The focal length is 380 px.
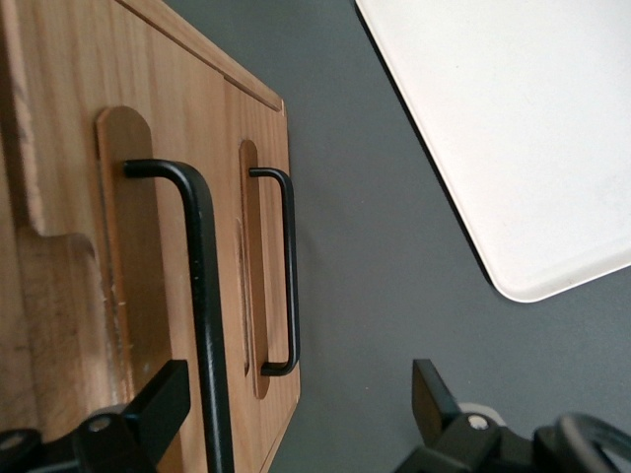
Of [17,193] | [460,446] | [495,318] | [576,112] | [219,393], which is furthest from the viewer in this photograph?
[495,318]

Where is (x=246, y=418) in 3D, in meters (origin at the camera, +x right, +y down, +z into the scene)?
(-0.054, 0.135, 0.280)

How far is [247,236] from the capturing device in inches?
11.20

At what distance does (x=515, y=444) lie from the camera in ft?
0.310

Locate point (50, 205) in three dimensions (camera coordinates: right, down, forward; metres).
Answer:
(-0.085, -0.010, 0.119)

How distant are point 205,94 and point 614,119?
0.370 meters

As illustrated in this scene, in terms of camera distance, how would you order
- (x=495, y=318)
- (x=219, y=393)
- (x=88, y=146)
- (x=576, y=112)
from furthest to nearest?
(x=495, y=318)
(x=576, y=112)
(x=219, y=393)
(x=88, y=146)

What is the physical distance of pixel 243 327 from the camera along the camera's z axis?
278 millimetres

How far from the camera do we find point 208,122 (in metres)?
0.226

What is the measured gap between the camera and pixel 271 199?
33.9 centimetres

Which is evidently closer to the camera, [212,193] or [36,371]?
[36,371]

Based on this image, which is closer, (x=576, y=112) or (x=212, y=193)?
(x=212, y=193)

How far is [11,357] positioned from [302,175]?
33.4cm

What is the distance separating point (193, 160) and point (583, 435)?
0.198 meters

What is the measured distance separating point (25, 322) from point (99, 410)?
0.039m

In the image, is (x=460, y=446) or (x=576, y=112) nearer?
(x=460, y=446)

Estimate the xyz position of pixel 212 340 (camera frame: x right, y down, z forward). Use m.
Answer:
(-0.044, 0.042, 0.154)

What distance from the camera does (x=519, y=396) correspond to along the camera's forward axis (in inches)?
16.16

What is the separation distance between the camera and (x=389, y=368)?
0.434 metres

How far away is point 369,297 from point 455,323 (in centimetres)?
9.7

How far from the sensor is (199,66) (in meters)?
0.216

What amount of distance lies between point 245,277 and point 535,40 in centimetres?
34.6

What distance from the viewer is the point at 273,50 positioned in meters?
0.404
